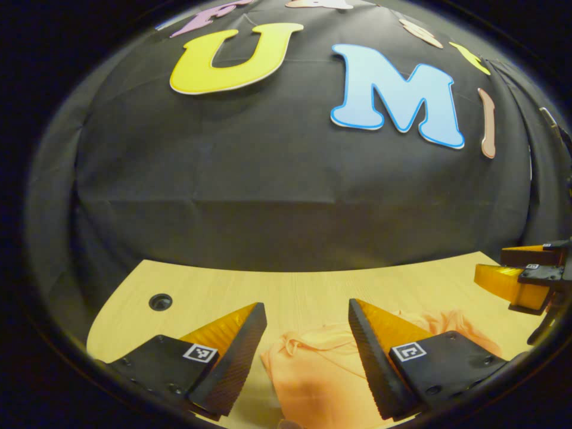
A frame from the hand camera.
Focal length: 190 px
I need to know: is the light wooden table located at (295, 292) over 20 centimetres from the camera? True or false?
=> true
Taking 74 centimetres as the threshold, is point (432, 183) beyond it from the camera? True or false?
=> false
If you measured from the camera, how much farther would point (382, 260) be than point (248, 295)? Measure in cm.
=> 8.5
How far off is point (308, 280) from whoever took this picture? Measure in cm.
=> 41.6
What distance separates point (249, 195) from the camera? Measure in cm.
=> 38.6
